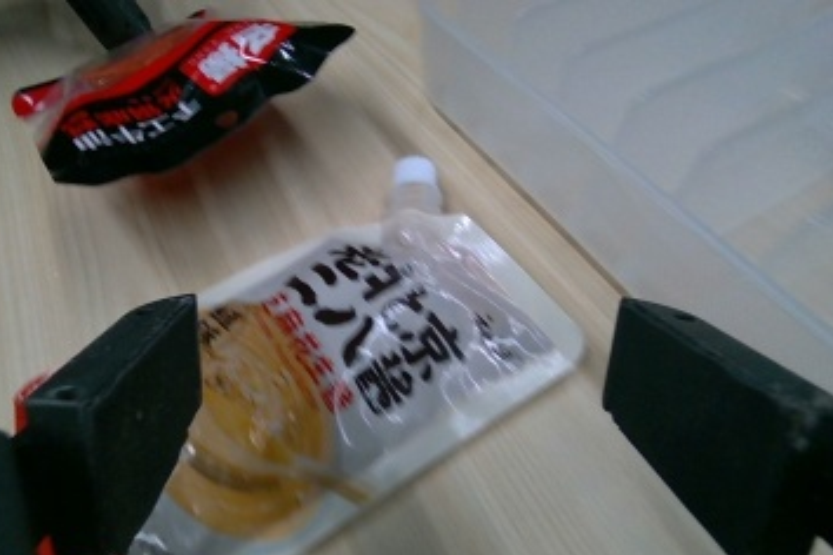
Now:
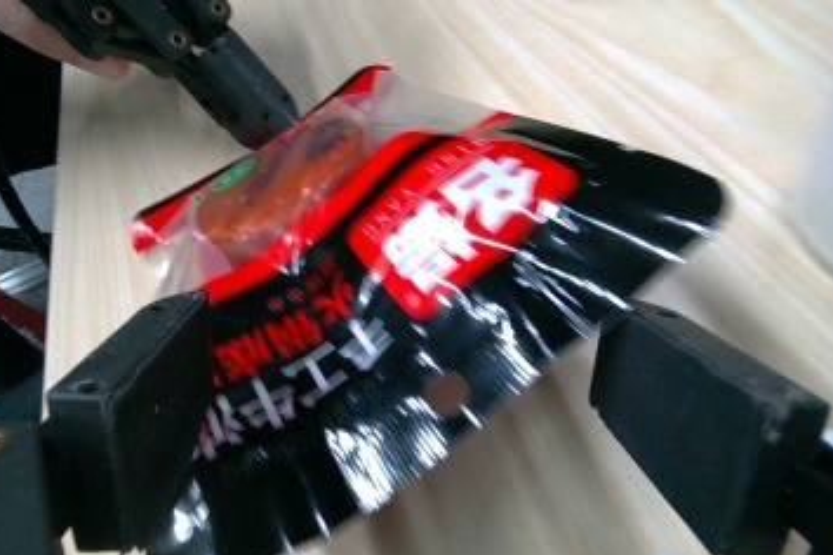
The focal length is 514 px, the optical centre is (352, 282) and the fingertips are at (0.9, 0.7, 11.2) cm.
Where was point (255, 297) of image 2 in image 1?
[121, 99]
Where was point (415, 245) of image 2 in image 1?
[215, 63]
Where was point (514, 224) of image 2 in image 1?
[266, 50]
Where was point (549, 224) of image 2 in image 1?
[282, 48]
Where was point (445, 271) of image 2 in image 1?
[231, 73]
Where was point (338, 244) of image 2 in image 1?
[174, 71]
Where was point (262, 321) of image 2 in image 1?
[126, 106]
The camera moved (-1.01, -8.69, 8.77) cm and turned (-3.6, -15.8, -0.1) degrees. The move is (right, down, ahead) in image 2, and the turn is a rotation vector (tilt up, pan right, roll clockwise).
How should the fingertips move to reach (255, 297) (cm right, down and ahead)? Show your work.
Match in image 1: (121, 99)
Lens distortion: small
With the camera's turn undone = (121, 99) rotated by (3.6, 15.8, 0.1) degrees = (273, 78)
Parallax in y = 78 − 297 = -219 px
Pixels from centre = 78 − 282 = -204 px
Depth = (focal length × move down − pixels from centre × move ahead) ÷ parallax = (514 × (-8.69) − (-204) × 8.77) ÷ (-219) = (-4466.66 − (-1789.08)) ÷ (-219) = -2677.58 ÷ (-219) = 12.2 cm
Right of the camera = (x − centre x) × depth ÷ focal length = (255 − 352) × 12.2 ÷ 514 = -2.3 cm
Down from the camera = (y − centre y) × depth ÷ focal length = (297 − 282) × 12.2 ÷ 514 = 0.4 cm
Offset = (right, down, depth) − fingertips = (-2.3, 0.4, 12.2) − (0.9, 0.7, 11.2) = (-3.2, -0.3, 1.0) cm
Would closing now pinch that exact spot? maybe
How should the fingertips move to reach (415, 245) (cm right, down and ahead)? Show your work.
Match in image 1: (215, 63)
Lens distortion: small
With the camera's turn undone = (215, 63) rotated by (3.6, 15.8, 0.1) degrees = (359, 32)
Parallax in y = 32 − 245 = -213 px
Pixels from centre = 32 − 282 = -250 px
Depth = (focal length × move down − pixels from centre × move ahead) ÷ parallax = (514 × (-8.69) − (-250) × 8.77) ÷ (-213) = (-4466.66 − (-2192.5)) ÷ (-213) = -2274.16 ÷ (-213) = 10.7 cm
Right of the camera = (x − centre x) × depth ÷ focal length = (415 − 352) × 10.7 ÷ 514 = 1.3 cm
Down from the camera = (y − centre y) × depth ÷ focal length = (245 − 282) × 10.7 ÷ 514 = -0.8 cm
Offset = (right, down, depth) − fingertips = (1.3, -0.8, 10.7) − (0.9, 0.7, 11.2) = (0.4, -1.5, -0.5) cm
Would closing now pinch that exact spot? maybe
